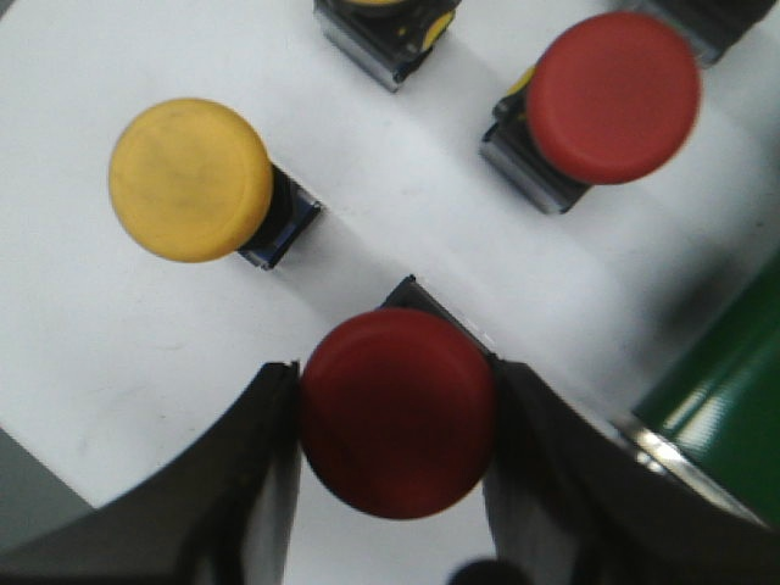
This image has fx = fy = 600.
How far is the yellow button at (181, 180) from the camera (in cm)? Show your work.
Real size ~ 3.8 cm
Edge pixels: (109, 180), (272, 180)
Size in the image = 272 - 109 = 163 px
Depth = focal length * real size / size in the image = 600 * 3.8 / 163 = 14.0 cm
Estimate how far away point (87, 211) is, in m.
0.215
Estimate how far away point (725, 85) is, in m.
0.209
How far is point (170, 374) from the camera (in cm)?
21.5
